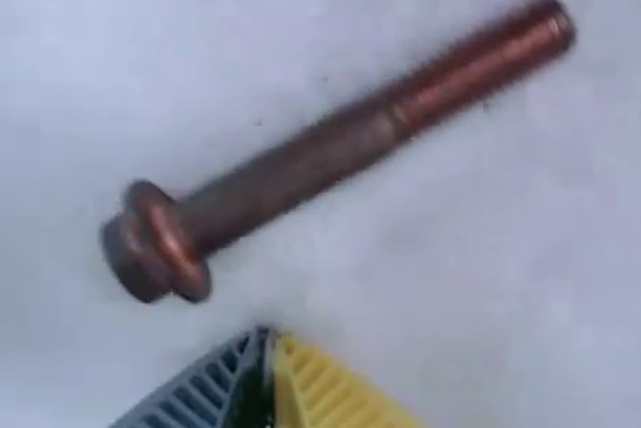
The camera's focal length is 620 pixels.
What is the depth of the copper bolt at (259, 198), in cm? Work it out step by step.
Actual size ≈ 8.5 cm
Endpoints: (111, 267), (530, 74)
Size in pixels = √((530 − 111)² + (267 − 74)²) = 461 px
Depth = focal length × actual size / size in pixels = 620 × 8.5 / 461 = 11.4 cm
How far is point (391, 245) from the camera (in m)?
0.124
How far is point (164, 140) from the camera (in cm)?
11.7
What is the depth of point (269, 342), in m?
0.128
